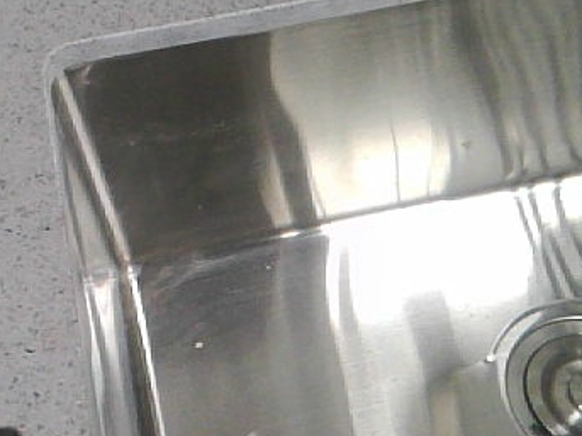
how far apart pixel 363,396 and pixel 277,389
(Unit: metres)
0.055 m

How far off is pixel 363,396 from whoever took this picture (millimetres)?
536 mm

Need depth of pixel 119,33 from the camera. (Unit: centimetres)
43.5 cm

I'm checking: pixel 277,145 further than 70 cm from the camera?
no

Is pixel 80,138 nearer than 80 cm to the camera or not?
yes

